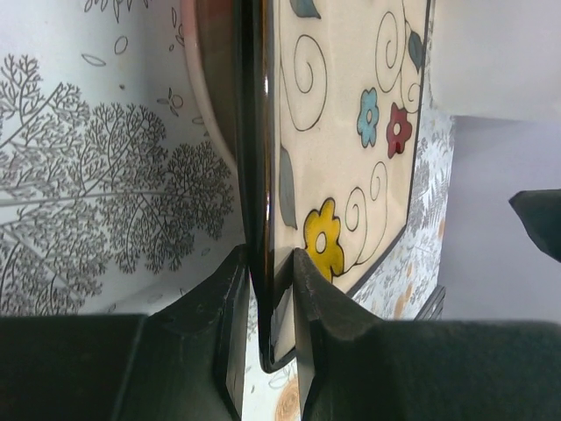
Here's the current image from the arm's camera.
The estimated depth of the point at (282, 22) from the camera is 11.4 centimeters.
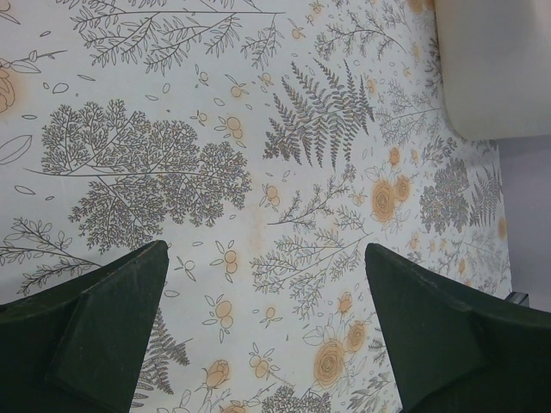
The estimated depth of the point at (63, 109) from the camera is 17.8 centimeters.
